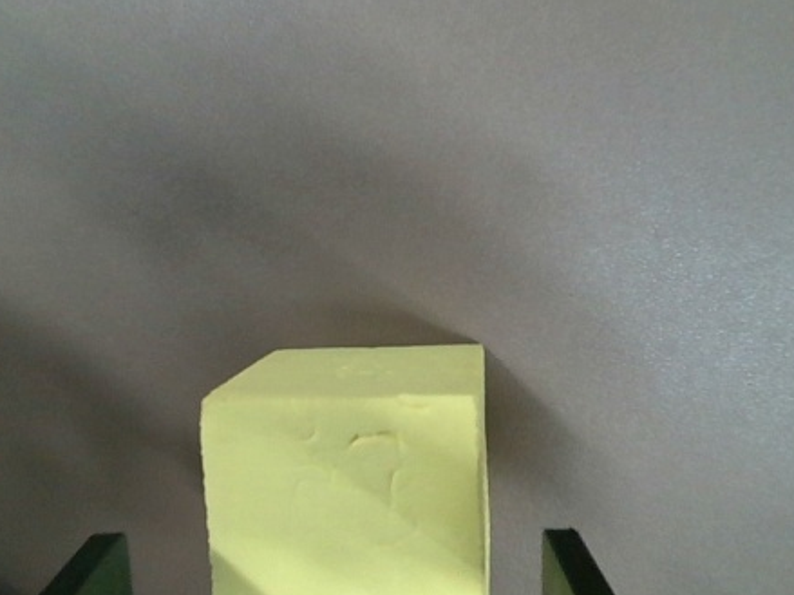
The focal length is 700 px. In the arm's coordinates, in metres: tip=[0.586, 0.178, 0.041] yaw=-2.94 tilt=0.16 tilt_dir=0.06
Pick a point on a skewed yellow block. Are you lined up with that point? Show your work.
Skewed yellow block: pixel (346, 472)
Where the gripper would land: (337, 539)
Gap right in the image ≈ 0.004 m
Gap up in the image ≈ 0.020 m
Image right, in the arm's axes = (cos(yaw), sin(yaw)) = (cos(-2.94), sin(-2.94)) = (-0.980, -0.200)
Image up, in the arm's axes = (-sin(yaw), cos(yaw)) = (0.200, -0.980)
Move = gap right × image right + gap up × image up = 0.004 × (-0.980, -0.200) + 0.020 × (0.200, -0.980) = (0.000, -0.020) m
Target = tip + move = (0.586, 0.178) + (0.000, -0.020) = (0.586, 0.158) m
Distance to move = √(0.000² + (-0.020)²) = 0.02000 m
Lined up (within 0.02 m)? 0.02000 ≥ 0.02, so no
